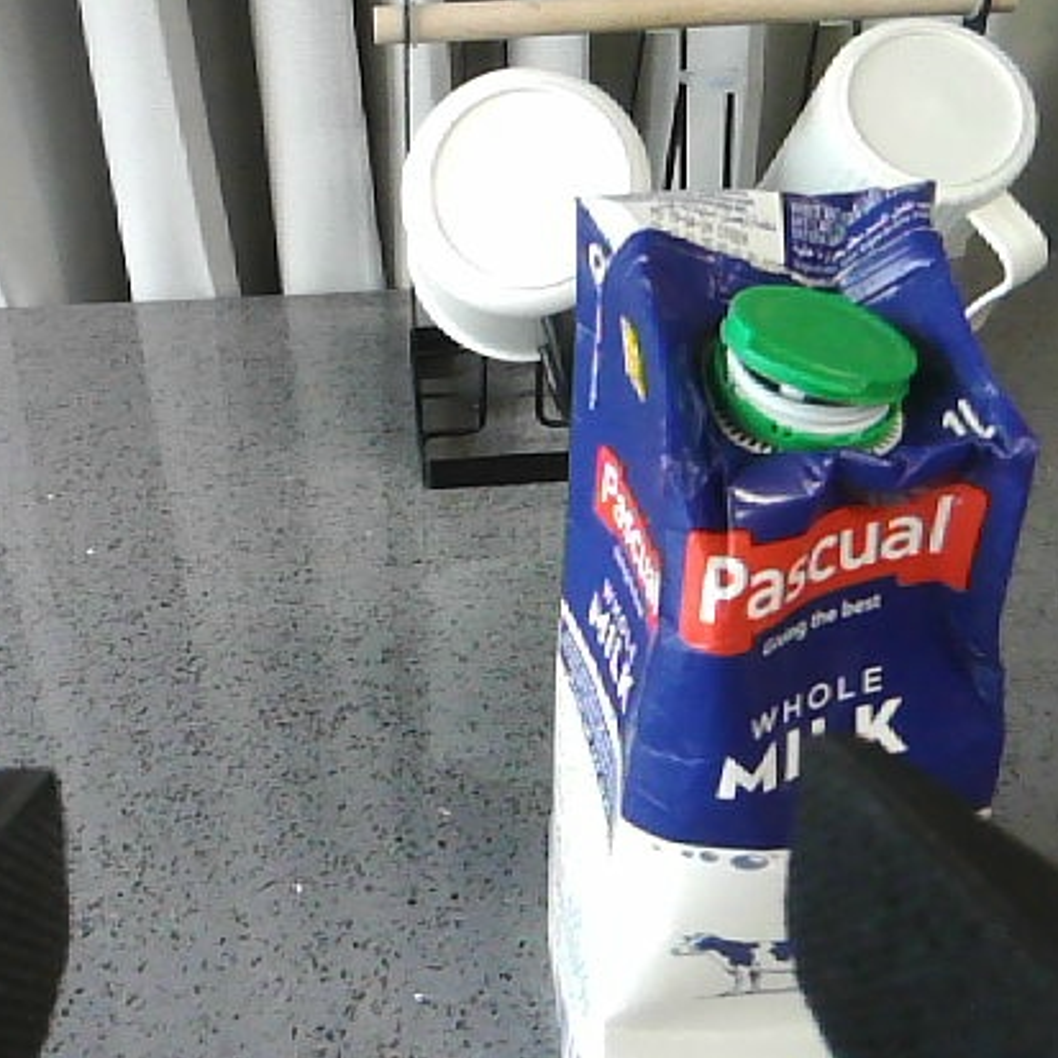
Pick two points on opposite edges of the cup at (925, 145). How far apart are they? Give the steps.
Real size ~ 8.2 cm
Edges: (823, 79), (1021, 208)
Apparent size = sqrt((1021 - 823)**2 + (208 - 79)**2) = 236 px
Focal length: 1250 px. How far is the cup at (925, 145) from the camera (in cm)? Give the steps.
Distance = focal length * real size / apparent size = 1250 * 8.2 / 236 = 43.4 cm
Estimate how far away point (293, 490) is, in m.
0.52
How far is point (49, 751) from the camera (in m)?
0.40
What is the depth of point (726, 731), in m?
0.20
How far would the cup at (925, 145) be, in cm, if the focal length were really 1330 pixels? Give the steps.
Distance = focal length * real size / apparent size = 1330 * 8.2 / 236 = 46.2 cm
